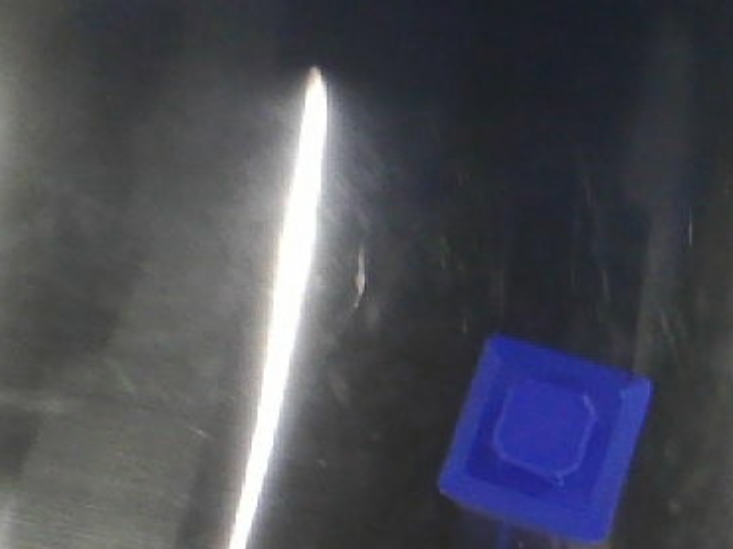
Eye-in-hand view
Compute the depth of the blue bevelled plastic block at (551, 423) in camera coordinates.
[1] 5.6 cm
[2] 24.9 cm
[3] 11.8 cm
2
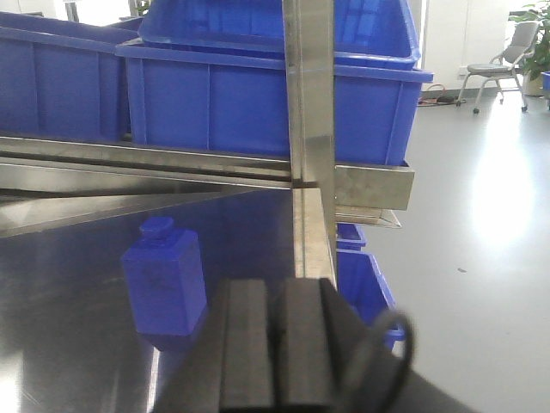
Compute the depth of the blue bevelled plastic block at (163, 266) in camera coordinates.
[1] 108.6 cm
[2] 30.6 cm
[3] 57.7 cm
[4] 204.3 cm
2
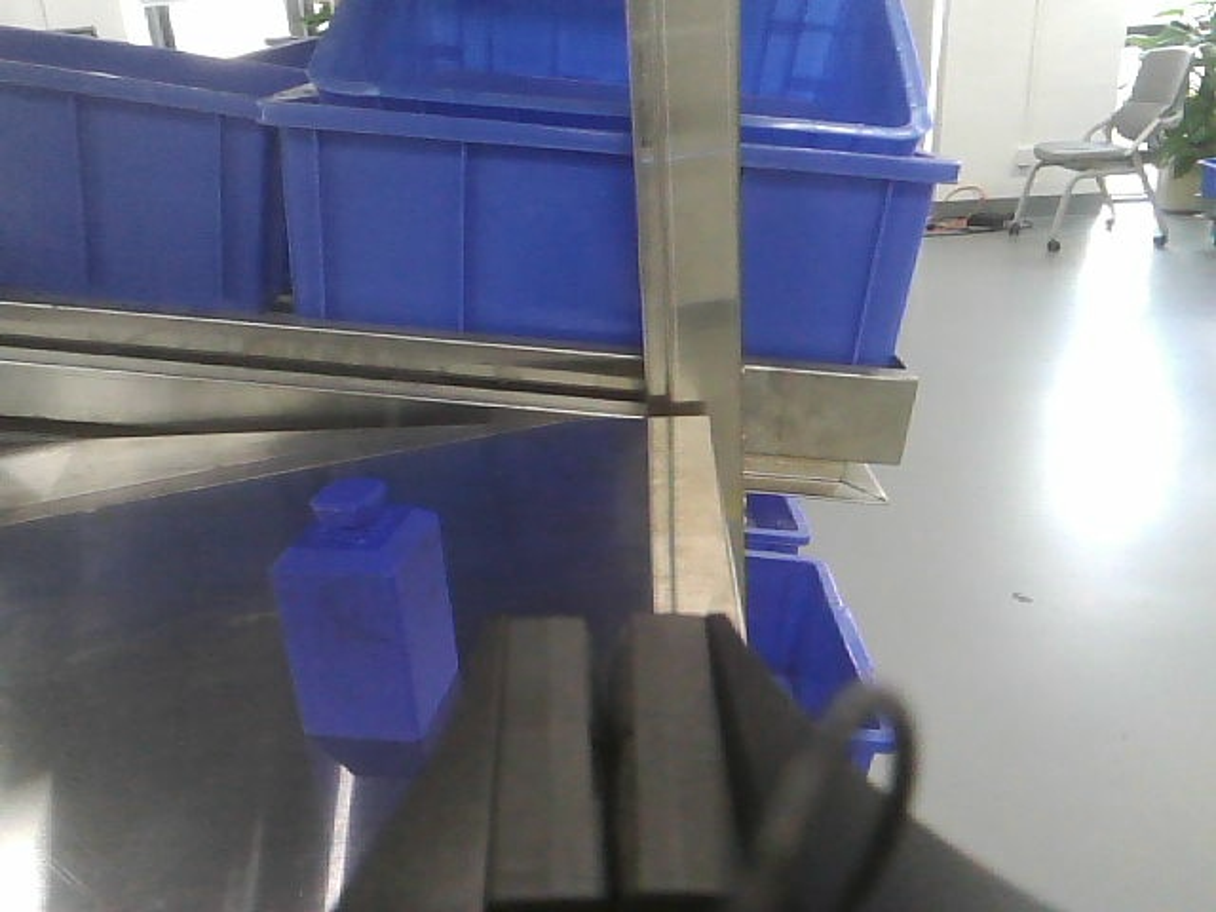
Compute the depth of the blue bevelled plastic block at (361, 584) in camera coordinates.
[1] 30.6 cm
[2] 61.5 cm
1
